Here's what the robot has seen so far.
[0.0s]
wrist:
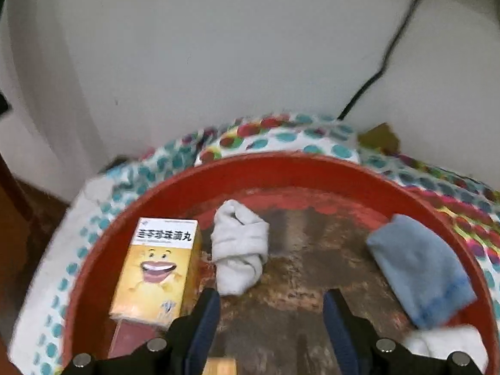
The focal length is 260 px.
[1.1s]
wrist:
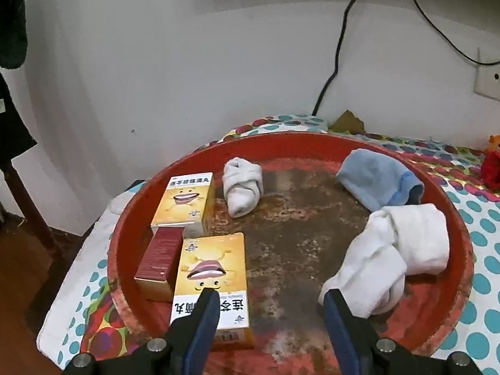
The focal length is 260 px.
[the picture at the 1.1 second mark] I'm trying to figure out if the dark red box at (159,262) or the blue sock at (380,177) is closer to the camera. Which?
dark red box
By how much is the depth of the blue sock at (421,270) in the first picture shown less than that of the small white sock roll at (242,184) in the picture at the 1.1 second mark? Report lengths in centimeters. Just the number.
8.8
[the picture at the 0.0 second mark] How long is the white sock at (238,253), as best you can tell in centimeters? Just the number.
6.9
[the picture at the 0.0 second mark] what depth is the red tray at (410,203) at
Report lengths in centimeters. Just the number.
22.3
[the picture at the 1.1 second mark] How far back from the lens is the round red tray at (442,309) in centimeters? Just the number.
14.8
